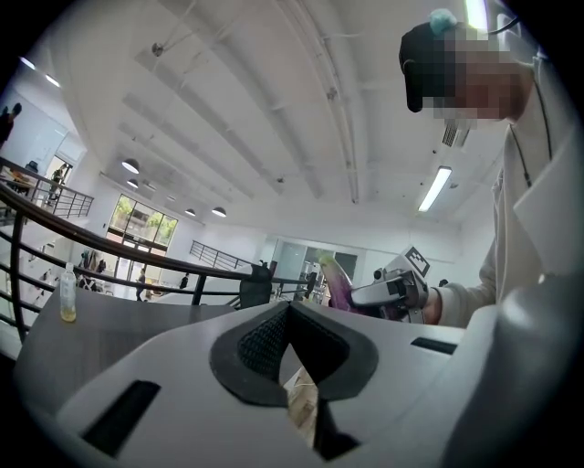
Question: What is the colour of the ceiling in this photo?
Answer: The ceiling is white.

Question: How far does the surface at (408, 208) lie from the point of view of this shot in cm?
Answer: 293 centimeters.

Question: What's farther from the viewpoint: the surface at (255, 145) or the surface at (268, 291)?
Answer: The surface at (255, 145).

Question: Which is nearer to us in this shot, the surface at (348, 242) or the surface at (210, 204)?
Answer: The surface at (348, 242).

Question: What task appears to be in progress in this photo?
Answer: A person appears to be handling a purple object with a gripper-like device.

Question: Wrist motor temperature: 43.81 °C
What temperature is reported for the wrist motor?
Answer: 43.81 °C

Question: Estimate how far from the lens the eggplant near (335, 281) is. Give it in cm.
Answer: 20 centimeters.

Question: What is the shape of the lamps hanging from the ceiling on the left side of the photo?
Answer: The hanging lamps are dome-shaped.

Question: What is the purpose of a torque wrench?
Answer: A torque wrench is used to tighten a fastener to a specified torque.

